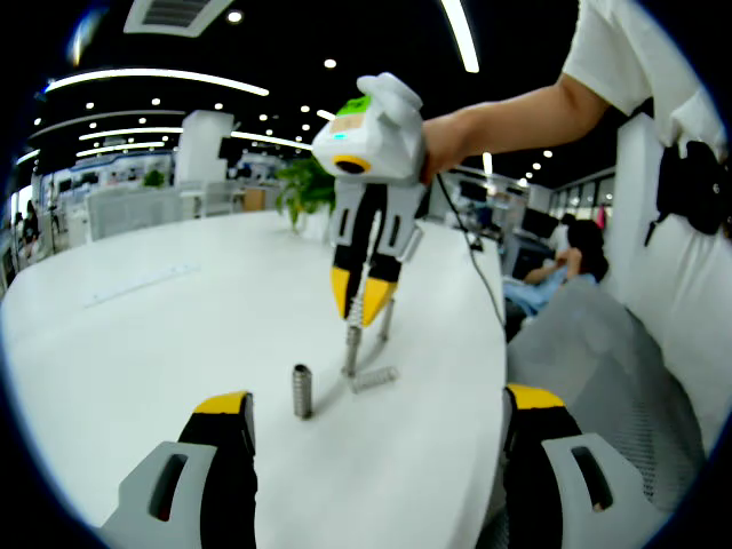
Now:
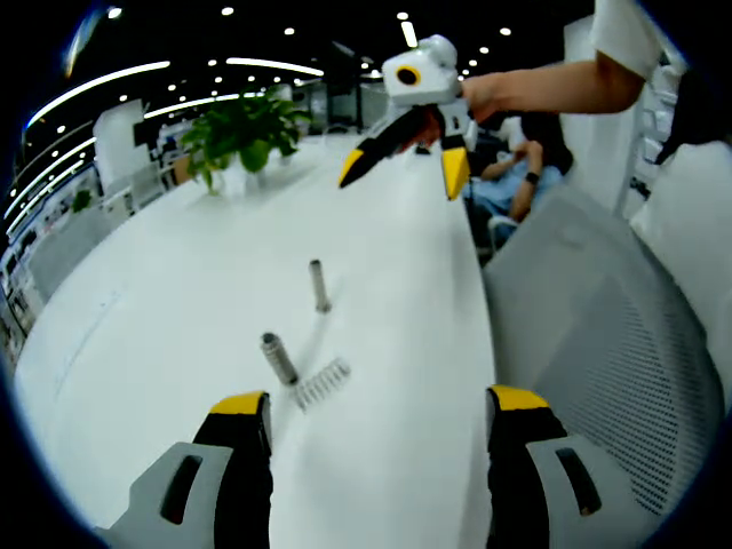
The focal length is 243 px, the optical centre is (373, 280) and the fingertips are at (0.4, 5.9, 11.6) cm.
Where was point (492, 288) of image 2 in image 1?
[511, 359]
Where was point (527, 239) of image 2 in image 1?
[545, 321]
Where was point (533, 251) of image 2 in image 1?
[548, 329]
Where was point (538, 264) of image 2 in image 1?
[548, 338]
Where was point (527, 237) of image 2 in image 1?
[545, 319]
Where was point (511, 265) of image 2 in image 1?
[529, 340]
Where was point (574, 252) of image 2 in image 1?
[581, 331]
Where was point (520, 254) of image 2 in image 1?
[537, 331]
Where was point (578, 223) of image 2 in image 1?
[586, 308]
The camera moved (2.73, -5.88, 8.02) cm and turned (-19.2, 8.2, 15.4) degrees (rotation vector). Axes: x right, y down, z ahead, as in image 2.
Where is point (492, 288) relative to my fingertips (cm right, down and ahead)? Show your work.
Match in image 1: (511, 359)
Lens distortion: too large to triangulate
Depth by eye ≈ 28.1 cm
Right of the camera ≈ 15.0 cm
Down from the camera ≈ 1.1 cm
Offset = (right, down, depth) - fingertips = (15.0, 1.1, 28.1) - (0.4, 5.9, 11.6) = (14.6, -4.8, 16.5) cm
Would closing now pinch that exact spot? no
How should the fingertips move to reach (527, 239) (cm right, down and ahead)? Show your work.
Match in image 1: (545, 321)
Lens distortion: too large to triangulate
Depth by eye ≈ 23.8 cm
Right of the camera ≈ 17.8 cm
Down from the camera ≈ -4.7 cm
Offset = (right, down, depth) - fingertips = (17.8, -4.7, 23.8) - (0.4, 5.9, 11.6) = (17.4, -10.6, 12.2) cm
Would closing now pinch that exact spot? no
